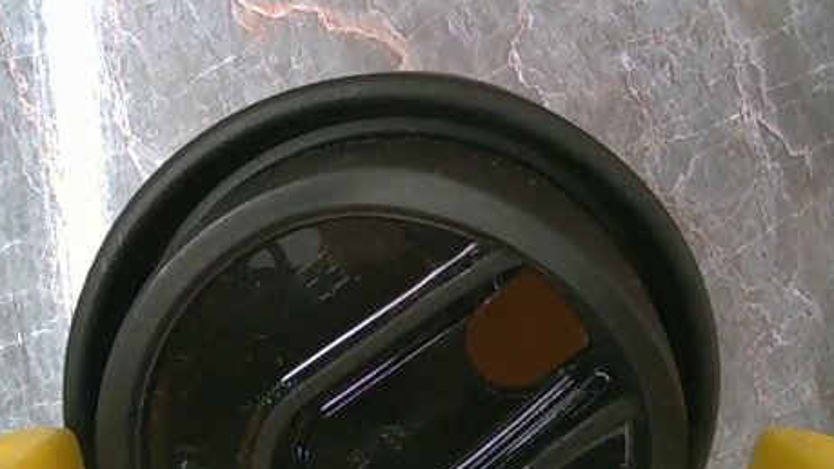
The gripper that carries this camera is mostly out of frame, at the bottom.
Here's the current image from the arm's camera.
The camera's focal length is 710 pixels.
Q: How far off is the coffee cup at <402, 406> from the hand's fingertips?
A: 0.4 inches
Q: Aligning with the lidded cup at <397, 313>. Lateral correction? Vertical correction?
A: left by 0.1 inches; up by 0.9 inches
